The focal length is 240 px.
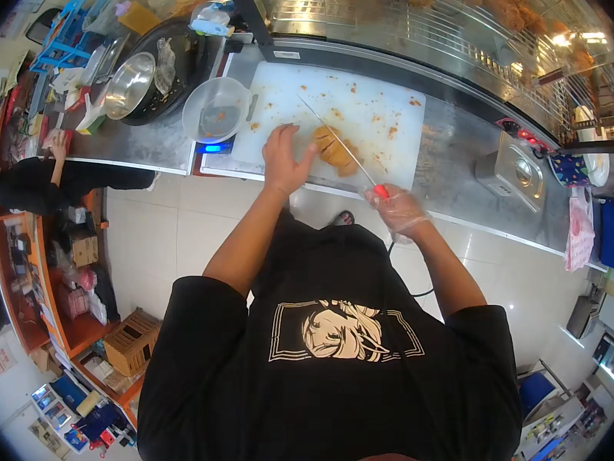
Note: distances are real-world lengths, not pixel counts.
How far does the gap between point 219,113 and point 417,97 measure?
498mm

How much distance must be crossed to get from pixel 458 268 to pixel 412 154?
28.3 cm

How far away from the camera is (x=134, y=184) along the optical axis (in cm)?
123.7

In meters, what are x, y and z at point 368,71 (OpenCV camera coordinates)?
(0.155, -0.395, 0.479)

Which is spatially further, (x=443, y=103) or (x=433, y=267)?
(x=443, y=103)

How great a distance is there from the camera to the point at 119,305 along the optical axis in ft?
5.507

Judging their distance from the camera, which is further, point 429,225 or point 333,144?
point 333,144

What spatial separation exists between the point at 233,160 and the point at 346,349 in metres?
0.504

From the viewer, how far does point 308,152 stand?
44.2 centimetres

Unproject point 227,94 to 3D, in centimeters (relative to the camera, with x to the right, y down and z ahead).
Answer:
(-20.1, -34.6, 50.9)

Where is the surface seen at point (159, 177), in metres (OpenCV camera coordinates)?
(-1.033, -0.372, 1.408)

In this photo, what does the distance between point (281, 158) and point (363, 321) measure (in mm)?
328

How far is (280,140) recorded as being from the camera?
1.462 feet

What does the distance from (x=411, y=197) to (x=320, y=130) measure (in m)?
0.250

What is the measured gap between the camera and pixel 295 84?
19.78 inches

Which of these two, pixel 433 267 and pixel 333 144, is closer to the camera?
pixel 433 267

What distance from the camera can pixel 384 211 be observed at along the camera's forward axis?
1.398ft

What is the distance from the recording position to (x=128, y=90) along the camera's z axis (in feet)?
1.556

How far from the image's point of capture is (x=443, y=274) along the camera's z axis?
36.9 cm

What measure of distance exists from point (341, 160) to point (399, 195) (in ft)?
0.521

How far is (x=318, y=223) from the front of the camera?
141.7 cm
